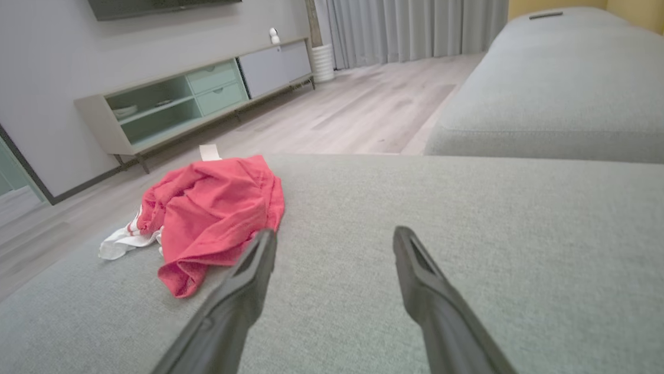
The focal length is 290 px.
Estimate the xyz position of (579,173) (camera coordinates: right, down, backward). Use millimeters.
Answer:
(244, -14, -283)

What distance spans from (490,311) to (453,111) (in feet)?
1.780

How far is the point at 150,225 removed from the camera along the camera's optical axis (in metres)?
0.324

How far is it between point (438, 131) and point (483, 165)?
0.949 ft

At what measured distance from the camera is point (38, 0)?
154.4 centimetres

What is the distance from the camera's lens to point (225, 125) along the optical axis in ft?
8.376

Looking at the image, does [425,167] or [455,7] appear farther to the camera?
[455,7]

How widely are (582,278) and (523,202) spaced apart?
0.298 feet

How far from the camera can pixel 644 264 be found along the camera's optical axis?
169mm

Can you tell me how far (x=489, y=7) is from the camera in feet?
10.022

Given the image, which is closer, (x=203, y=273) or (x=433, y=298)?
(x=433, y=298)

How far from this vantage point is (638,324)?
140 millimetres

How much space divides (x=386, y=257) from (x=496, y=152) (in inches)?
16.12

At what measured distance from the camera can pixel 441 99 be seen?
6.411ft

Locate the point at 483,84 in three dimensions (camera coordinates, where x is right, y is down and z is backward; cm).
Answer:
(36.1, -24.3, -71.1)

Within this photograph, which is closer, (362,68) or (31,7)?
(31,7)

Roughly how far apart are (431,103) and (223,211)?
73.51 inches

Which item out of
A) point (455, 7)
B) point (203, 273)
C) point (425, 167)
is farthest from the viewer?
point (455, 7)

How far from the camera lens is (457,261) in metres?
0.205

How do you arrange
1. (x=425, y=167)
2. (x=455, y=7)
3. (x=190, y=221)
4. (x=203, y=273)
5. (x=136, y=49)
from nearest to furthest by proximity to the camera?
(x=203, y=273) → (x=190, y=221) → (x=425, y=167) → (x=136, y=49) → (x=455, y=7)

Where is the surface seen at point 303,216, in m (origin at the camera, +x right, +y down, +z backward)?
(-0.031, 0.032, -0.306)

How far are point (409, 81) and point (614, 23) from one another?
5.151 ft

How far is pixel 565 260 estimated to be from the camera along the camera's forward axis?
0.186 meters
